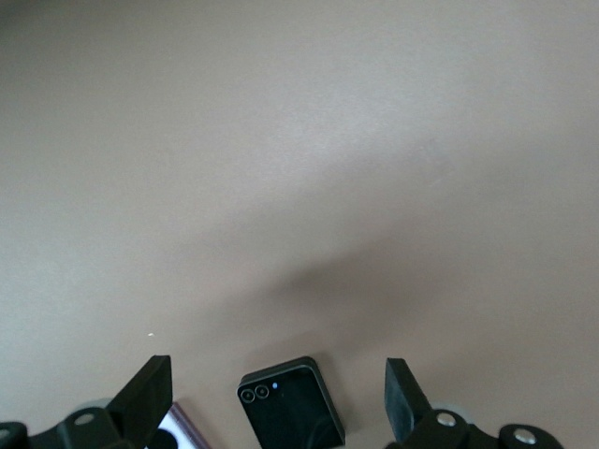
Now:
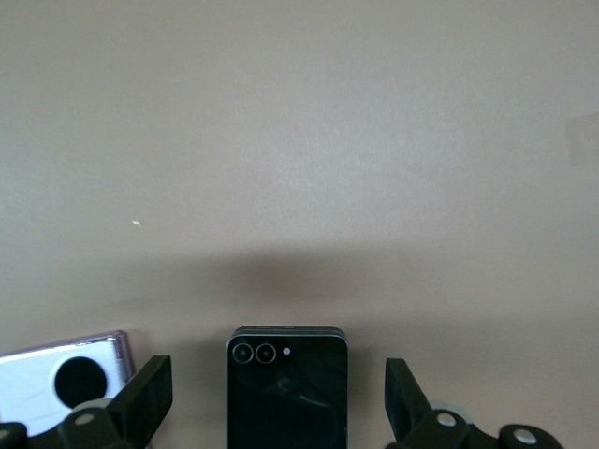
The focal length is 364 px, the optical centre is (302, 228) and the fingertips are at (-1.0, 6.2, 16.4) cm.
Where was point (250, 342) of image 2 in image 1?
[250, 387]
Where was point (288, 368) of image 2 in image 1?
[280, 395]
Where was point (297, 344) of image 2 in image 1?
[280, 379]
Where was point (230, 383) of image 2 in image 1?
[248, 416]
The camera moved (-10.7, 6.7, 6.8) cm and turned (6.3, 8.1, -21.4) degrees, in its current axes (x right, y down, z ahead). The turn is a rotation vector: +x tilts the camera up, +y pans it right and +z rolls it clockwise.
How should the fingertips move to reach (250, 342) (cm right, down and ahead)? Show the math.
Match in image 1: (250, 387)
Lens distortion: small
Without the rotation = (250, 387) rotated by (-6.3, -8.1, 21.4) degrees = (124, 401)
Shift in x = 124 − 250 = -126 px
Pixels from centre = 124 − 302 = -178 px
Depth = (focal length × move right − pixels from centre × move ahead) ÷ shift = (364 × (-10.7) − (-178) × 6.8) ÷ (-126) = (-3894.8 − (-1210.4)) ÷ (-126) = -2684.4 ÷ (-126) = 21.3 cm
Right of the camera = (x − centre x) × depth ÷ focal length = (250 − 302) × 21.3 ÷ 364 = -3.0 cm
Down from the camera = (y − centre y) × depth ÷ focal length = (342 − 228) × 21.3 ÷ 364 = 6.7 cm
From the fingertips = (right, down, depth) − fingertips = (-3.0, 6.7, 21.3) − (-1.0, 6.2, 16.4) = (-2.0, 0.5, 4.9) cm
Between the fingers? no
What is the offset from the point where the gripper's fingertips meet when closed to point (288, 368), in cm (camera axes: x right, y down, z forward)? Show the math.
Match in image 1: (280, 395)
Lens distortion: small
Without the rotation = (280, 395) rotated by (-6.3, -8.1, 21.4) degrees = (152, 420)
Shift in x = 152 − 288 = -136 px
Pixels from centre = 152 − 302 = -150 px
Depth = (focal length × move right − pixels from centre × move ahead) ÷ shift = (364 × (-10.7) − (-150) × 6.8) ÷ (-136) = (-3894.8 − (-1020)) ÷ (-136) = -2874.8 ÷ (-136) = 21.1 cm
Right of the camera = (x − centre x) × depth ÷ focal length = (288 − 302) × 21.1 ÷ 364 = -0.8 cm
Down from the camera = (y − centre y) × depth ÷ focal length = (368 − 228) × 21.1 ÷ 364 = 8.1 cm
From the fingertips = (right, down, depth) − fingertips = (-0.8, 8.1, 21.1) − (-1.0, 6.2, 16.4) = (0.2, 1.9, 4.7) cm
Between the fingers? no
